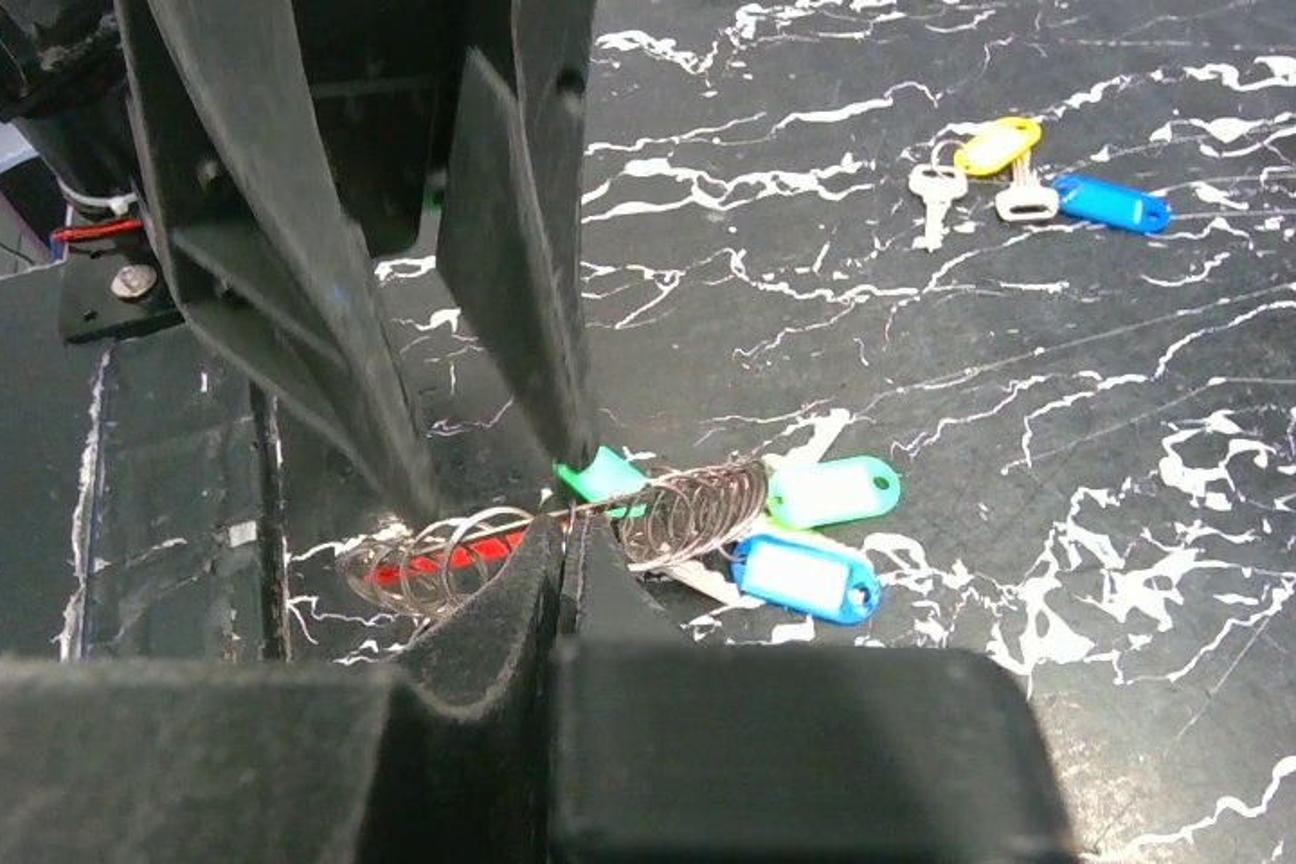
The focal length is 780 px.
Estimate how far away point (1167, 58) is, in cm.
39.0
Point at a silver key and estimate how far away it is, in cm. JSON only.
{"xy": [940, 184], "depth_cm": 35.3}
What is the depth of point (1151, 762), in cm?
22.7
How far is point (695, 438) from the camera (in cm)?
29.4
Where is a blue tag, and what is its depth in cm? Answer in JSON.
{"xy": [1093, 198], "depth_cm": 33.7}
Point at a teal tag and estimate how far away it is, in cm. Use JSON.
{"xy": [845, 490], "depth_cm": 27.7}
